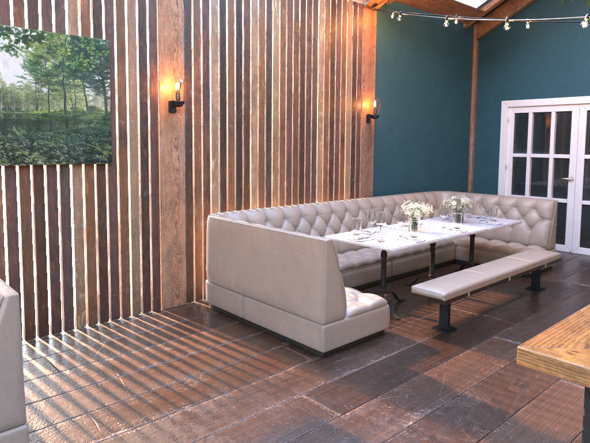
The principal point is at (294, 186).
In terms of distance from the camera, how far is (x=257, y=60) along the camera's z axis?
17.1 feet

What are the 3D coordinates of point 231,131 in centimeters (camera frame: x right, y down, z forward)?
(-63, -55, 506)

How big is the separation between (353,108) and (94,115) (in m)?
3.20

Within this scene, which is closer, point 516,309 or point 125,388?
point 125,388

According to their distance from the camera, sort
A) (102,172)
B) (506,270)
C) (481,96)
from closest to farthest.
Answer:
(102,172)
(506,270)
(481,96)

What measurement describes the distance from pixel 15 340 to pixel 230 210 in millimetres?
2961

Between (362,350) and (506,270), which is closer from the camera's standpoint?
(362,350)

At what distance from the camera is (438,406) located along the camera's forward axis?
2.99 m

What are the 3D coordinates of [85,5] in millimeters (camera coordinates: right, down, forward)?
(-1658, -1436, 4036)

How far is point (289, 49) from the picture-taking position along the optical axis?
18.0ft

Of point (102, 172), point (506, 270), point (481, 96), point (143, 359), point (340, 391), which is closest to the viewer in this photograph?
point (340, 391)

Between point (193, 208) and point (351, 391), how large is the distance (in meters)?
2.41

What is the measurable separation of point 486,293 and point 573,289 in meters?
1.00

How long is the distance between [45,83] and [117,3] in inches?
36.7

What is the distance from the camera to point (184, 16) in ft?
15.2

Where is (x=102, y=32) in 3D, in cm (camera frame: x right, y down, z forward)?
(-158, -127, 419)

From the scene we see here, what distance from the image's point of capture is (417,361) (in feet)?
11.8

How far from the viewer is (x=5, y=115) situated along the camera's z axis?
365 cm

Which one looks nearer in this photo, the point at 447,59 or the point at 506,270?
the point at 506,270

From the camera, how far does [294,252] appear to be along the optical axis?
3.78m

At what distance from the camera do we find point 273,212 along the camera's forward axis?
5.23m

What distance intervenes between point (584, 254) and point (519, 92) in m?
2.53

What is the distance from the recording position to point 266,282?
4041 millimetres
